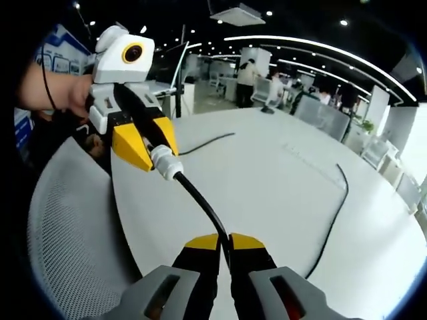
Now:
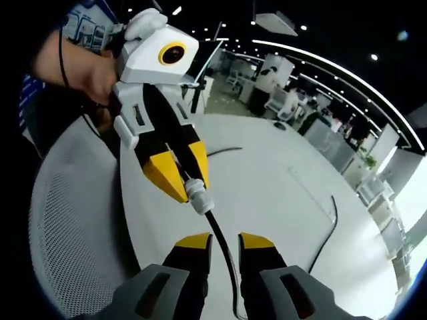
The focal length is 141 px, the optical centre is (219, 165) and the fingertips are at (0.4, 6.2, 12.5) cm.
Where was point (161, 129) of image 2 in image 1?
[128, 111]
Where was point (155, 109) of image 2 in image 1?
[123, 99]
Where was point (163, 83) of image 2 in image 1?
[130, 81]
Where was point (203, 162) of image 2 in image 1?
[170, 133]
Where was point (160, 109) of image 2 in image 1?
[128, 98]
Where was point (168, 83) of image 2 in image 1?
[135, 81]
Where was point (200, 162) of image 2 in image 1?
[166, 133]
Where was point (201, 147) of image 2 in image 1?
[166, 121]
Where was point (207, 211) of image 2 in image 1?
[175, 173]
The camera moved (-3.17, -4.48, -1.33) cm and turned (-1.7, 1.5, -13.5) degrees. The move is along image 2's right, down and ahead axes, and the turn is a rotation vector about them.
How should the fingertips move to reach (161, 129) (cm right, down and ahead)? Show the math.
Match in image 1: (128, 111)
Lens distortion: too large to triangulate
Estimated depth: about 14.2 cm
Right of the camera: about -6.4 cm
Down from the camera: about -4.0 cm
From the fingertips = (right, down, depth) - fingertips = (-6.4, -4.0, 14.2) - (0.4, 6.2, 12.5) = (-6.8, -10.2, 1.7) cm
Between the fingers? no
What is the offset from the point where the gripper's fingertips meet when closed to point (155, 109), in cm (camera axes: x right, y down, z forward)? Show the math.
Match in image 1: (123, 99)
Lens distortion: too large to triangulate
Estimated depth: about 13.8 cm
Right of the camera: about -7.3 cm
Down from the camera: about -6.3 cm
From the fingertips = (right, down, depth) - fingertips = (-7.3, -6.3, 13.8) - (0.4, 6.2, 12.5) = (-7.7, -12.5, 1.3) cm
Between the fingers? no
